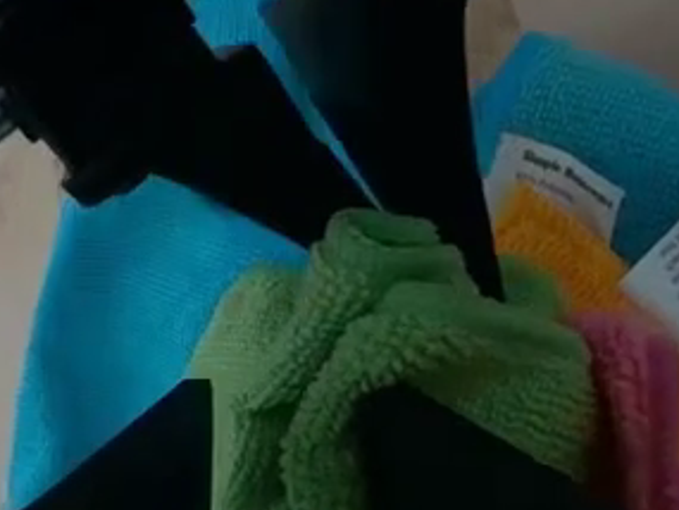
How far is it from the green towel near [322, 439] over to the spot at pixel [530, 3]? 158 millimeters
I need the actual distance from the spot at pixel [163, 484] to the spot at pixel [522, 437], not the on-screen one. 60 millimeters
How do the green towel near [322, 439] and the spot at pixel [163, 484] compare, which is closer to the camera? the spot at pixel [163, 484]
